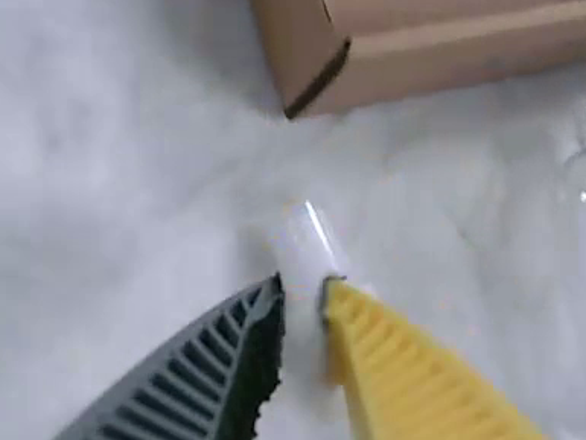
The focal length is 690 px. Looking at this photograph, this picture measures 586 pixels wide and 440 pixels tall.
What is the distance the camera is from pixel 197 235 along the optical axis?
186 mm

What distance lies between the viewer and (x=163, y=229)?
184 millimetres

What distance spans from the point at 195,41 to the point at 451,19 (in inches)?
3.29

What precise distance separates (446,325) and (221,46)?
0.104m

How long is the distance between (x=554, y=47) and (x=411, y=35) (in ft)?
0.223

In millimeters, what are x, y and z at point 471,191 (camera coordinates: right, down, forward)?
(55, -9, 210)

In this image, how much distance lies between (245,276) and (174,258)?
20 millimetres

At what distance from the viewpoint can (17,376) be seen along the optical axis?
0.170 m

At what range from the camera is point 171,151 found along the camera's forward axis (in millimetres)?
189

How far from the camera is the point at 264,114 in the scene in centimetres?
19.7

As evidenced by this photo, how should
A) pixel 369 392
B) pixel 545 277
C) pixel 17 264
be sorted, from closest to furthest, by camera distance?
pixel 369 392 → pixel 17 264 → pixel 545 277

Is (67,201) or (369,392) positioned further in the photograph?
(67,201)

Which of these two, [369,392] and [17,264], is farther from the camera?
[17,264]

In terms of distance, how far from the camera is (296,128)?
19.9 centimetres

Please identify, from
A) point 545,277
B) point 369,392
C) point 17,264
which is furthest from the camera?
point 545,277

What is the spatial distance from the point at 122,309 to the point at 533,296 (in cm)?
12.1

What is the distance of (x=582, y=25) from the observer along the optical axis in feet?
0.566

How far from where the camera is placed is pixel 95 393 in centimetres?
17.4

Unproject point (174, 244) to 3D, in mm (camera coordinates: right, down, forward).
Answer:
(-31, 6, 184)

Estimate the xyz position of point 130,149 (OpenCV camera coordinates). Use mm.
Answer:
(-43, -19, 186)

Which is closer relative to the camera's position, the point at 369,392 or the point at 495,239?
the point at 369,392

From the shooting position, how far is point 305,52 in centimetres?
16.5

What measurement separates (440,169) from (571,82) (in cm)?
6.1
